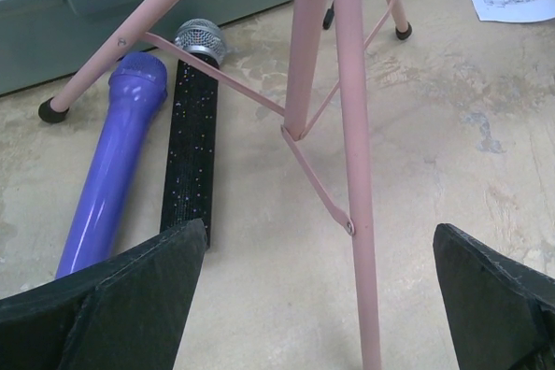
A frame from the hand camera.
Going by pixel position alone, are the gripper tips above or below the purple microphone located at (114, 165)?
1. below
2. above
1

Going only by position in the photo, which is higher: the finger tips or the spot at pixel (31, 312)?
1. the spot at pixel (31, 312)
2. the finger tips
2

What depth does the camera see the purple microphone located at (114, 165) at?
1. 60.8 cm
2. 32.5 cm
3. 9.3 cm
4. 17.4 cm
2

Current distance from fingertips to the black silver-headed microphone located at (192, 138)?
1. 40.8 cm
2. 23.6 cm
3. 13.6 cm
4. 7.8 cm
2

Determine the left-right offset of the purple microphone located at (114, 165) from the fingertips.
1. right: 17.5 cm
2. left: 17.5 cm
2

